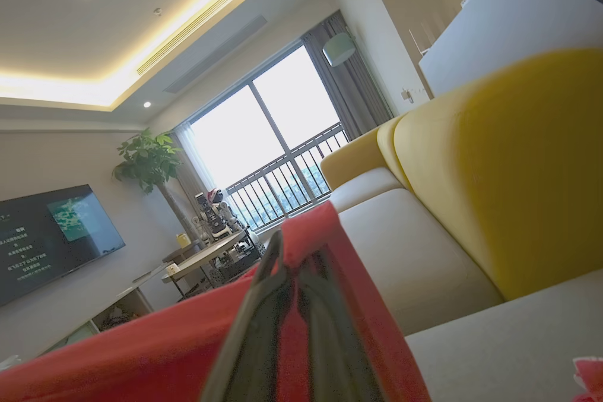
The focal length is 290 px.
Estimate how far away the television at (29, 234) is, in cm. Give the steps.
Physical size ~ 71.7 cm
Opposite edges: (12, 199), (51, 281)
Size in pixels = sqrt((51 - 12)**2 + (281 - 199)**2) = 91 px
Depth = focal length * physical size / size in pixels = 290 * 71.7 / 91 = 228.5 cm
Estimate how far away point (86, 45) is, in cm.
262.6
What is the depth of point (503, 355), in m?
0.353
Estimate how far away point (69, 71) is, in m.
2.838
